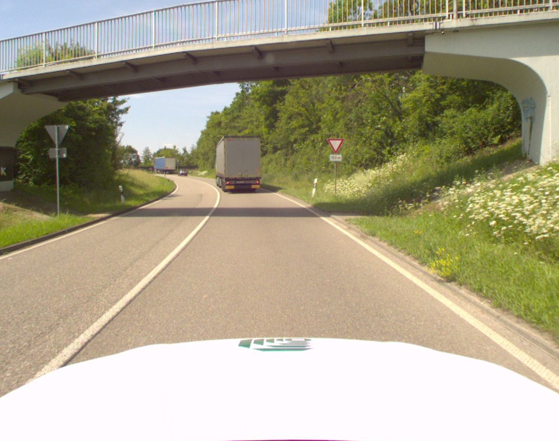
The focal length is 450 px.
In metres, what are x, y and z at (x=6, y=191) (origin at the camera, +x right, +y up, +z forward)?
(-12.03, 1.30, 19.29)

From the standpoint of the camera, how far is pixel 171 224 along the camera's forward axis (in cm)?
1346

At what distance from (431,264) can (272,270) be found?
2.30 m

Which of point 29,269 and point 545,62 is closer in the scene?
point 29,269

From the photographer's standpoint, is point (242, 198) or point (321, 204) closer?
point (321, 204)

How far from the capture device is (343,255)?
26.6 ft

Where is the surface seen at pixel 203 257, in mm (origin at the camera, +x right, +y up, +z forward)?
(-1395, -633, 8157)

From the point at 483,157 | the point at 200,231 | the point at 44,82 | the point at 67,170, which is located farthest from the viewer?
the point at 67,170

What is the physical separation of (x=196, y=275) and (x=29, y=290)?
2252 millimetres

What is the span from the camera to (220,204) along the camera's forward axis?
2122 centimetres

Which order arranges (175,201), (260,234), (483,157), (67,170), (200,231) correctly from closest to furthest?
(260,234), (200,231), (483,157), (67,170), (175,201)

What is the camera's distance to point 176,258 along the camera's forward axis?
26.4ft

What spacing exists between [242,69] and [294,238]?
6567mm

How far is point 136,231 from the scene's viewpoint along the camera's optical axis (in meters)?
12.2

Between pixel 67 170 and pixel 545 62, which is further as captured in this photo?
pixel 67 170

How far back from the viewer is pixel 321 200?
19.0 m

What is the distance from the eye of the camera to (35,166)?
71.0 ft

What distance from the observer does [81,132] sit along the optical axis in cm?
2281

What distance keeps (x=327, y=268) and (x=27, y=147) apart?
20.1m

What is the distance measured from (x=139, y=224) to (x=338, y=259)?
804 centimetres

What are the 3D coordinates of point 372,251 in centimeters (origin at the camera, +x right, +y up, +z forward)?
(169, -54, 839)

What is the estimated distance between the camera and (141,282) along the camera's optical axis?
635 centimetres

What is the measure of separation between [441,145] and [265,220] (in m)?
9.22
